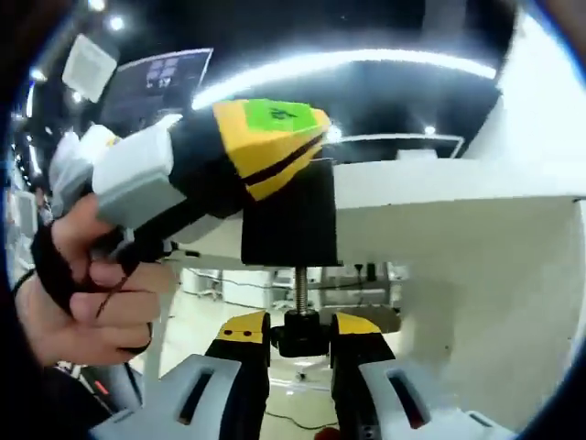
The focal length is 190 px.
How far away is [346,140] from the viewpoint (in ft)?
10.319

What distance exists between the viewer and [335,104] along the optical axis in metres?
2.510

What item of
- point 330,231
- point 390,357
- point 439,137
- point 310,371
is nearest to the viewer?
point 390,357

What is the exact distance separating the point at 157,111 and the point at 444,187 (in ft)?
3.152

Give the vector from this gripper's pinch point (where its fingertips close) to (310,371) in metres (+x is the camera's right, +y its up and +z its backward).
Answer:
(0.041, -0.914, -0.835)

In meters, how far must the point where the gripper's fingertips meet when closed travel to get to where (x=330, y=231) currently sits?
0.065

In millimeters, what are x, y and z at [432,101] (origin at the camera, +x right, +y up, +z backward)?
(1972, 1805, -2030)

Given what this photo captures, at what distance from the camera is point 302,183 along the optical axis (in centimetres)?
9.4

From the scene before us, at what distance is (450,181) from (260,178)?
9.3 centimetres

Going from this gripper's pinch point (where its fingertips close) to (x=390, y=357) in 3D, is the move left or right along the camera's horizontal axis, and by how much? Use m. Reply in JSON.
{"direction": "right", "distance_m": 0.023}

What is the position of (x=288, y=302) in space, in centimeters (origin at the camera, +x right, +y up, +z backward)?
(-22.2, -133.6, -292.9)

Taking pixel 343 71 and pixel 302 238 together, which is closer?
pixel 302 238

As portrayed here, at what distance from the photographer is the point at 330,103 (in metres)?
2.480

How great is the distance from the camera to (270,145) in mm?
64

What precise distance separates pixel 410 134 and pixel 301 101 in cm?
199.4

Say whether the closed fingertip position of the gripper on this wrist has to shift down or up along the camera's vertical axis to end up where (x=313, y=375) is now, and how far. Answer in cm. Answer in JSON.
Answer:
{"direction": "down", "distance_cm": 90.7}

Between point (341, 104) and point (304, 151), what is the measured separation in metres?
3.008

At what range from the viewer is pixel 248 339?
0.239 feet

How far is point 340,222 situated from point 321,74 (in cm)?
268.0

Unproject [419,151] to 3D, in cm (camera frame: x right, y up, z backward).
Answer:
(215.0, 125.7, -293.2)

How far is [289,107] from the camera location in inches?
2.71

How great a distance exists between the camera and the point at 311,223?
8.9cm

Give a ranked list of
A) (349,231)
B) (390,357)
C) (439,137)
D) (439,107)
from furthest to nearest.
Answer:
1. (439,137)
2. (439,107)
3. (349,231)
4. (390,357)

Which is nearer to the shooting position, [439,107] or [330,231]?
[330,231]

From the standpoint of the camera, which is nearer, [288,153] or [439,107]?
[288,153]

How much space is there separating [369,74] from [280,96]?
129.0 centimetres

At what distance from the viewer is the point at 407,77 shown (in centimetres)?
176.7
